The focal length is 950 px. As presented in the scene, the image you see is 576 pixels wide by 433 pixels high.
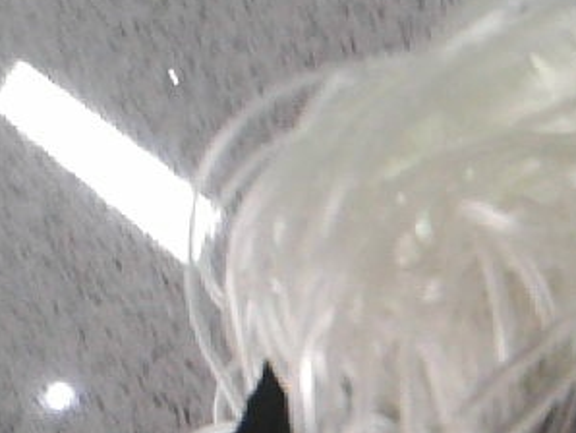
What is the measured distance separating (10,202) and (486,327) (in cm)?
25.6

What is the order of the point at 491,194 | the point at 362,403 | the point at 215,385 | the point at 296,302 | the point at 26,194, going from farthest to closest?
the point at 26,194, the point at 215,385, the point at 491,194, the point at 296,302, the point at 362,403

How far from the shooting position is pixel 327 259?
138 millimetres

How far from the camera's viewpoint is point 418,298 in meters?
0.121

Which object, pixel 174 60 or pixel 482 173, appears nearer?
pixel 482 173

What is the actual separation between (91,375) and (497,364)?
0.715 feet

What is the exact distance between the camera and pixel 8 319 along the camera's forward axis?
0.331 metres

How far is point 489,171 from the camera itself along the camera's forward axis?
18.7cm

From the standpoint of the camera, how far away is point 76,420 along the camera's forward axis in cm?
30.4

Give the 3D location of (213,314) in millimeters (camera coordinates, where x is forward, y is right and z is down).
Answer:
(287, -21, 29)

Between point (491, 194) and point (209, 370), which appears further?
point (209, 370)

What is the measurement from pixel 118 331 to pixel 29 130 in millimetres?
87

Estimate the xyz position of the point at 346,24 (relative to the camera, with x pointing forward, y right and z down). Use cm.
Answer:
(27.9, 1.7, -5.7)

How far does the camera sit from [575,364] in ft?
0.325

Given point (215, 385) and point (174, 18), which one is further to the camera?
point (174, 18)

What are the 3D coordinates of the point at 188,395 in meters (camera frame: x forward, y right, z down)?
(0.283, -0.028, 0.051)

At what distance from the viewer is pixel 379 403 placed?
0.100 meters

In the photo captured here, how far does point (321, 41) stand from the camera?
28.3 centimetres

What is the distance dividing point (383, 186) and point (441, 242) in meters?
0.022

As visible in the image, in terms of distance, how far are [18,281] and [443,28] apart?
0.550 feet

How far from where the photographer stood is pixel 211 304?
28.8 centimetres

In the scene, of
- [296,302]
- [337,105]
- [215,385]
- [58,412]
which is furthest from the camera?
[58,412]
